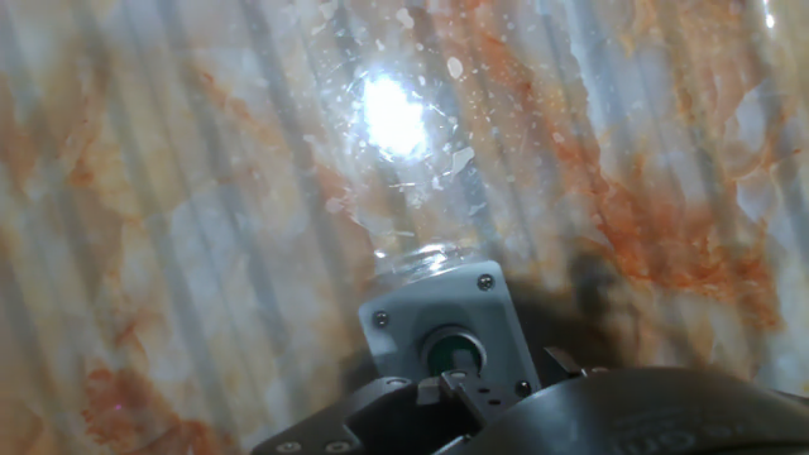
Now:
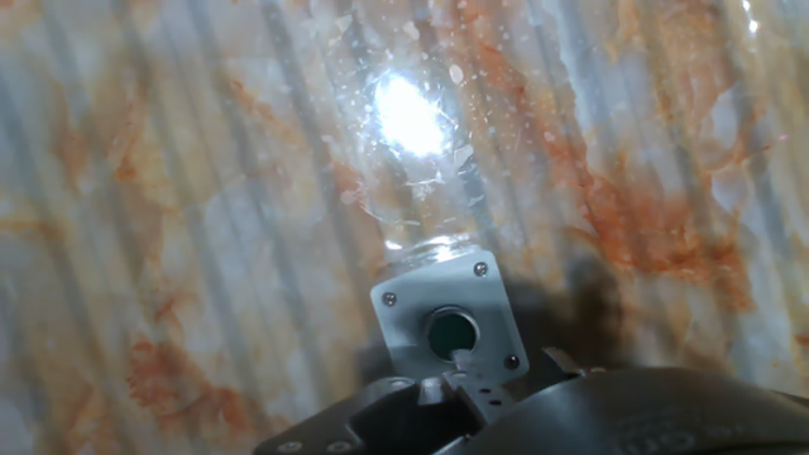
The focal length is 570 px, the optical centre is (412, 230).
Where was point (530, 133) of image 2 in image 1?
[537, 134]
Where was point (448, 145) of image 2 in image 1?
[446, 148]
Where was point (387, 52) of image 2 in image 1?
[377, 42]
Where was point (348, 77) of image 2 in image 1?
[333, 70]
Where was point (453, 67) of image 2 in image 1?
[451, 60]
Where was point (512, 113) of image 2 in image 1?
[517, 111]
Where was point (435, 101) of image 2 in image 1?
[431, 98]
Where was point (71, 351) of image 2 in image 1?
[18, 380]
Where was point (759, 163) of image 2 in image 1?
[788, 168]
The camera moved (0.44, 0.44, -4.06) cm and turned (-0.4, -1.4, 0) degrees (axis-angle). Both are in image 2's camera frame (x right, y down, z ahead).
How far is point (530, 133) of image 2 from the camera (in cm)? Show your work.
Match in image 1: (537, 134)
Lens distortion: small
Corrected for the turn = (537, 134) rotated by (0.4, 1.4, 0) degrees = (552, 129)
Disparity in x = 552 - 530 = 22 px
Pixels from centre = 552 - 412 = 140 px
Depth = (focal length × move right - pixels from centre × move ahead) / disparity = (570 × 0.44 - 140 × (-4.06)) / 22 = (250.8 - (-568.4)) / 22 = 819.2 / 22 = 37.2 cm
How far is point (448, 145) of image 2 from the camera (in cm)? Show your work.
Match in image 1: (446, 148)
Lens distortion: small
Corrected for the turn = (446, 148) rotated by (0.4, 1.4, 0) degrees = (460, 144)
Disparity in x = 460 - 448 = 12 px
Pixels from centre = 460 - 412 = 48 px
Depth = (focal length × move right - pixels from centre × move ahead) / disparity = (570 × 0.44 - 48 × (-4.06)) / 12 = (250.8 - (-194.88)) / 12 = 445.68 / 12 = 37.1 cm
